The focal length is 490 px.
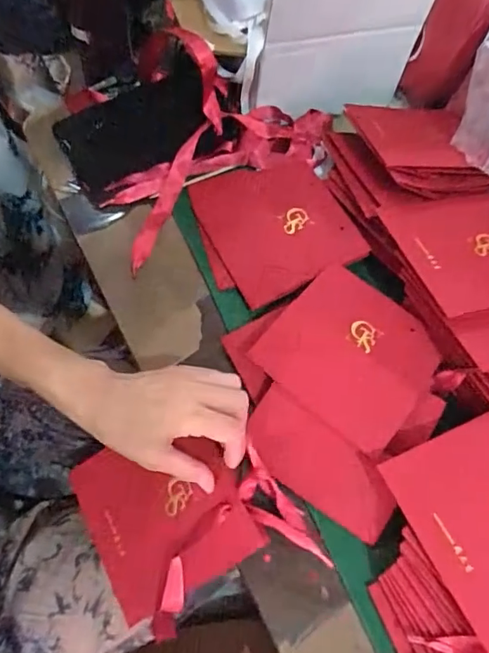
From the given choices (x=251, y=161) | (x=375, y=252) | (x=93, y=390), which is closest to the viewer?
(x=93, y=390)

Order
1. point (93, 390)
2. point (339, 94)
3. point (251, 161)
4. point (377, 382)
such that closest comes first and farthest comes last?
point (93, 390) < point (377, 382) < point (251, 161) < point (339, 94)

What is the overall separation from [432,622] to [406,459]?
0.113 meters

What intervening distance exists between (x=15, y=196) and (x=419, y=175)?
52.3cm

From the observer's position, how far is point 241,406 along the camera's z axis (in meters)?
0.376

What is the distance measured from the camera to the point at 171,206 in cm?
53.6

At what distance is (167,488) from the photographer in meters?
0.416

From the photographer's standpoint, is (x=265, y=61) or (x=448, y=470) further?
(x=265, y=61)

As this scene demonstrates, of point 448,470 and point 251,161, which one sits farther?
point 251,161

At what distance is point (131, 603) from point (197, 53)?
504 millimetres

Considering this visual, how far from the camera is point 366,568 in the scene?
1.286 ft

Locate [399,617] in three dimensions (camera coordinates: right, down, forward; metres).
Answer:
(0.117, 0.217, 0.366)

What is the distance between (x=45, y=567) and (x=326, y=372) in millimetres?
303

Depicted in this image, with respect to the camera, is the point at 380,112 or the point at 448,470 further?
the point at 380,112

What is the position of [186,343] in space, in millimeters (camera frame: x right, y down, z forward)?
(-57, 16, 476)

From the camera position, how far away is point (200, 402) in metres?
0.365

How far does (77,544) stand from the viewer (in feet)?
1.456

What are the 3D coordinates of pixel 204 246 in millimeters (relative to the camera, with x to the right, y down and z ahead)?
(-42, -84, 510)

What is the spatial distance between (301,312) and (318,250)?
0.075 meters

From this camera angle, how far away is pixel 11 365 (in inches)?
14.36

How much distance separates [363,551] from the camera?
39.6cm

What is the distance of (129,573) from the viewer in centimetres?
41.1

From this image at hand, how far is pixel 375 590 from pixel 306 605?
55mm
